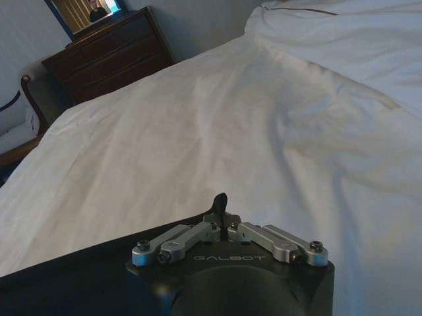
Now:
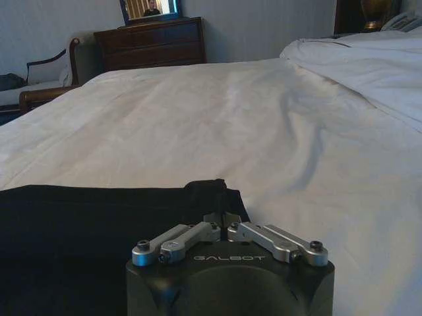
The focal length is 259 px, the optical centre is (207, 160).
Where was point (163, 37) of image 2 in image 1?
[115, 42]
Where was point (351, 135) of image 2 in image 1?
[386, 182]
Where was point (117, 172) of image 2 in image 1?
out of view
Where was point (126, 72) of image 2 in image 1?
[83, 109]
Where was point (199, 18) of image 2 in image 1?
[145, 9]
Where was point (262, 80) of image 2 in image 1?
[234, 93]
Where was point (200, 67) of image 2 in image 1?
[161, 77]
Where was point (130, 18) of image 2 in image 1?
[74, 32]
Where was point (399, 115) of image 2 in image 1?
out of view
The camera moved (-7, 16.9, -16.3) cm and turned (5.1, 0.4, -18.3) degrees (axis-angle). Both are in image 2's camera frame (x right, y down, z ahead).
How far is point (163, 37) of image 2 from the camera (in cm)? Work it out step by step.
Match in image 1: (115, 42)
Lens distortion: small
Without the rotation = (115, 42) rotated by (-5.1, -0.4, 18.3) degrees = (153, 46)
Parallax in x = 153 - 163 = -10 px
Pixels from centre = 153 - 207 = -54 px
Depth = (focal length * move right - pixels from centre * move ahead) / parallax = (259 * (-7) - (-54) * (-16.3)) / (-10) = (-1813 - 880.2) / (-10) = -2693.2 / (-10) = 269.3 cm
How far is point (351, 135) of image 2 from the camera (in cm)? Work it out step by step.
Match in image 1: (386, 182)
Lens distortion: small
Without the rotation = (386, 182) rotated by (-5.1, -0.4, 18.3) degrees = (367, 261)
Parallax in y = 261 - 135 = 126 px
Pixels from centre = 261 - 160 = 101 px
Depth = (focal length * move down - pixels from centre * move ahead) / parallax = (259 * 16.9 - 101 * (-16.3)) / 126 = (4377.1 - (-1646.3)) / 126 = 6023.4 / 126 = 47.8 cm
